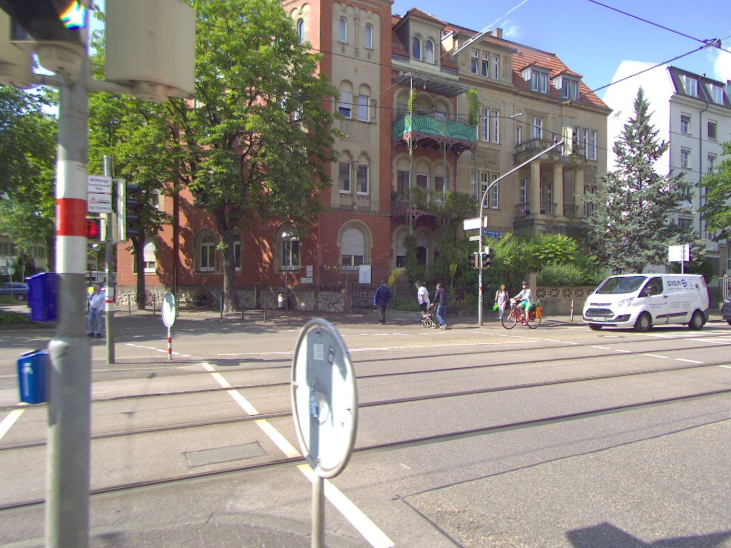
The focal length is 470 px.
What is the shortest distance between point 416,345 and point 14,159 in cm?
1700

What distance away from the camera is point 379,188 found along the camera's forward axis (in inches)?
1040

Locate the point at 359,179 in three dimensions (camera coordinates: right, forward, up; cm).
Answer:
(-41, 2795, 537)

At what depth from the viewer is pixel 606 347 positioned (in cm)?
1063

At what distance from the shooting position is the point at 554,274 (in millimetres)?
24435

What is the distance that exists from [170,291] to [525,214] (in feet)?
75.0

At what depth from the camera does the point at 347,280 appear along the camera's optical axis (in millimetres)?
25437

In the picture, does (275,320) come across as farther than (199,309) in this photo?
No

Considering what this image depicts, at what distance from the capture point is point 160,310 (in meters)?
23.3

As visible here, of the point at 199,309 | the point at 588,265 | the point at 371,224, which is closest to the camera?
the point at 199,309

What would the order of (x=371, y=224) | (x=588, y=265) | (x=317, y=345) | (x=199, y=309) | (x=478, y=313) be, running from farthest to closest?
1. (x=588, y=265)
2. (x=371, y=224)
3. (x=199, y=309)
4. (x=478, y=313)
5. (x=317, y=345)

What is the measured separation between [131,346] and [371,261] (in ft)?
54.3

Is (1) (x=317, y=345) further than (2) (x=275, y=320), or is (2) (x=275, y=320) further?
(2) (x=275, y=320)

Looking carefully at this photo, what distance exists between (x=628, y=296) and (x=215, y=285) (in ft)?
71.3

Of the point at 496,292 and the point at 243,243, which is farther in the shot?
the point at 243,243

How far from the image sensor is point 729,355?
31.7ft

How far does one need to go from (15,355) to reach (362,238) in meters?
18.3

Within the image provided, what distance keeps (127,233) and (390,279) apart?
1439 centimetres

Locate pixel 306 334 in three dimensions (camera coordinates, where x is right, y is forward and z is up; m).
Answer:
(-1.72, 13.60, -1.70)

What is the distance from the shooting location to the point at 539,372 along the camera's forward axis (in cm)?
773

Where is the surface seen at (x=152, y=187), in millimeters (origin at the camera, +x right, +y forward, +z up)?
(-13861, 30222, 5383)

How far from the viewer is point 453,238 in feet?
86.2

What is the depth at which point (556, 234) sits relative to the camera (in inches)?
1045
